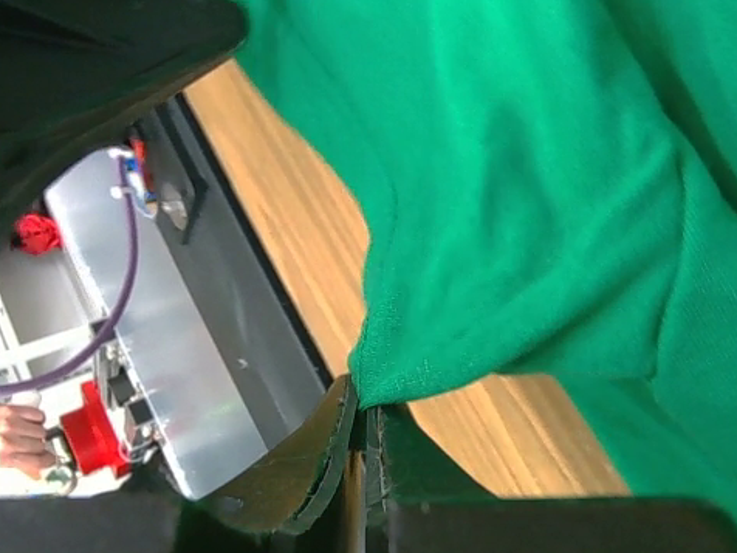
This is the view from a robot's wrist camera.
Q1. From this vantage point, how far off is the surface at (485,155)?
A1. about 5.9 inches

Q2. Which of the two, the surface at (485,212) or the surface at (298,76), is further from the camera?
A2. the surface at (298,76)

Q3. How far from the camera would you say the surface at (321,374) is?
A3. about 11.7 inches

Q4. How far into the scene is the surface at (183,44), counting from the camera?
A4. about 7.3 inches

